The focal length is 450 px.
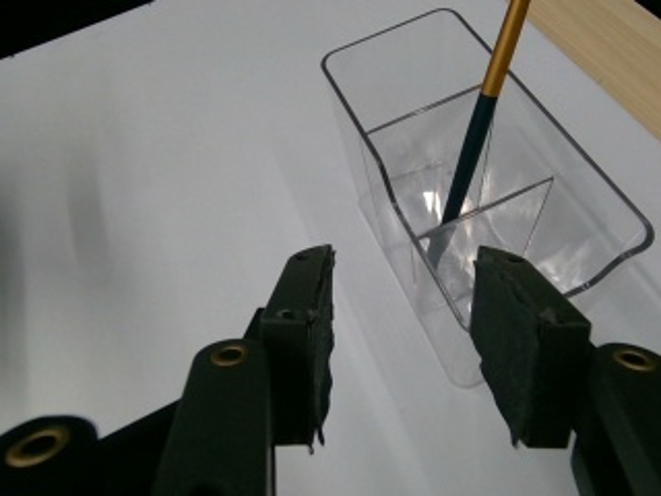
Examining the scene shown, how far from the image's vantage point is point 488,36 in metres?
0.320

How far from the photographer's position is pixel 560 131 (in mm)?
149

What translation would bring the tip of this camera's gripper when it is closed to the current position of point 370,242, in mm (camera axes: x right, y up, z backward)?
(7, 10, -145)

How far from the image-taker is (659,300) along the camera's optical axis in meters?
0.213

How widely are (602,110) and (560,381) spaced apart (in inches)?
10.68

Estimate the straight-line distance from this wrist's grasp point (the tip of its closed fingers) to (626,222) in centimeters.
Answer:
8.1

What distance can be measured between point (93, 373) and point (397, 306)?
170 millimetres

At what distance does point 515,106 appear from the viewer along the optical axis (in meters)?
0.169

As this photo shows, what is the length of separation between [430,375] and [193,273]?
0.486 ft

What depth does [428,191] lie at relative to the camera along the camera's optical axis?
0.822 feet

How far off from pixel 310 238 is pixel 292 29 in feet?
0.636

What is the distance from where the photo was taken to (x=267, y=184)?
0.291m

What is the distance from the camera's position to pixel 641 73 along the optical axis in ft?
1.024

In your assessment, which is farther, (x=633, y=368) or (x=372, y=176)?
(x=372, y=176)

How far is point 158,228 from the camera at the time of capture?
0.292m

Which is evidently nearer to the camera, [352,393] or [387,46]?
[387,46]

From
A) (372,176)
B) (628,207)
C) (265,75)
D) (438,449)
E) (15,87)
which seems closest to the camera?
(628,207)

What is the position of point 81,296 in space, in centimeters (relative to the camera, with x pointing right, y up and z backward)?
(-14.9, -2.9, -27.9)

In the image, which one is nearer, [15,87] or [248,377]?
[248,377]

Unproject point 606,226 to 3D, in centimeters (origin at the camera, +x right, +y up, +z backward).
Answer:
(9.3, 0.7, -14.5)

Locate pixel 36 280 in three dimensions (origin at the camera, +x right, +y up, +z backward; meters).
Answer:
(-0.184, -0.020, -0.292)

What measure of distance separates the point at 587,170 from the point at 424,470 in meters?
0.143

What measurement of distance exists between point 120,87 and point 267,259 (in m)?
0.208

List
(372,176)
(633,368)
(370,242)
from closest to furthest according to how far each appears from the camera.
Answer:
(633,368)
(372,176)
(370,242)

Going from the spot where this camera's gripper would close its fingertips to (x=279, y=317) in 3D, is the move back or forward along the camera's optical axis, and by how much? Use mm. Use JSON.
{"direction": "back", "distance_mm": 37}

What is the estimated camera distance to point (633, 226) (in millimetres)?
132

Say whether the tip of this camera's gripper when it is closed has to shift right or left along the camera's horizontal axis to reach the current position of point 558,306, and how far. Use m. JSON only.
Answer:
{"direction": "right", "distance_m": 0.022}
